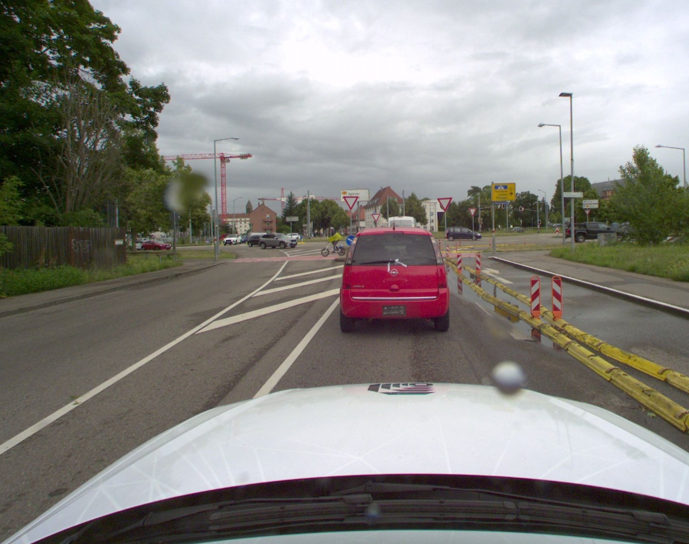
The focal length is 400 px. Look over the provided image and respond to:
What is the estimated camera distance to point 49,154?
57.0ft

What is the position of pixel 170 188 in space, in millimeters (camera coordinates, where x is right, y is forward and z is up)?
(-15089, 37171, 7479)

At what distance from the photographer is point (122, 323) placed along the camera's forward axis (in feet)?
27.3

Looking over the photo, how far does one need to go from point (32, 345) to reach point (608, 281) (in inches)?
475

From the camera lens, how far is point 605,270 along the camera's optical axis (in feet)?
39.2

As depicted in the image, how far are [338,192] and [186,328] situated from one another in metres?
18.5

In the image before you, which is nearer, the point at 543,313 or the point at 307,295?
the point at 543,313

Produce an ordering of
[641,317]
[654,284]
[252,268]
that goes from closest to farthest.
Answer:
[641,317] < [654,284] < [252,268]

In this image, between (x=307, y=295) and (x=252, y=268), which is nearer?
(x=307, y=295)

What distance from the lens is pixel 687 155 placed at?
126 ft

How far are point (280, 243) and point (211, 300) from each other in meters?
33.0

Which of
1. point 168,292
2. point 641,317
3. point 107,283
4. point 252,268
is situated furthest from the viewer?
point 252,268

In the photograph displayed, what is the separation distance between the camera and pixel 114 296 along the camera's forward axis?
12475 millimetres

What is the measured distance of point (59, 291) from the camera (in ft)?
44.8

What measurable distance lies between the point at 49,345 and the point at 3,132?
1530cm

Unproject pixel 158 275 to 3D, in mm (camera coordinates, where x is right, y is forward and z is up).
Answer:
(-7599, 17958, -33)

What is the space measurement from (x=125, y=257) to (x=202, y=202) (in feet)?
61.9

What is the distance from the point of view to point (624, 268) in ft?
38.7

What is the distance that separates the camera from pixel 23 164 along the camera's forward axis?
819 inches

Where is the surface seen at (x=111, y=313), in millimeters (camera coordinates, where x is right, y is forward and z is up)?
(-4960, 9543, -824)

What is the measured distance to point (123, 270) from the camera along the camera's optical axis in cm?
1825

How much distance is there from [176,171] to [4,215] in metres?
23.5

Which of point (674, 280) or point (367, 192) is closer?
point (674, 280)
